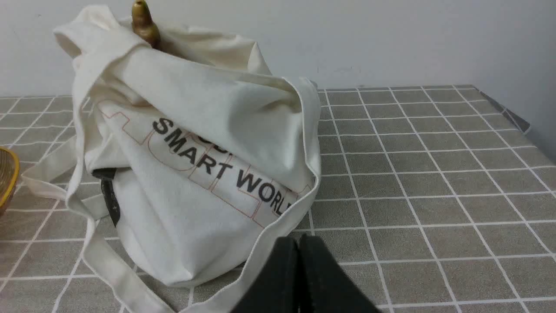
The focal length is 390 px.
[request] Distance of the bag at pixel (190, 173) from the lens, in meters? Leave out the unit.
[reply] 0.268
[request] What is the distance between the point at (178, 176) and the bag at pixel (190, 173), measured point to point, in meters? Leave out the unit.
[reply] 0.010
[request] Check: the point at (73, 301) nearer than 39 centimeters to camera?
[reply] yep
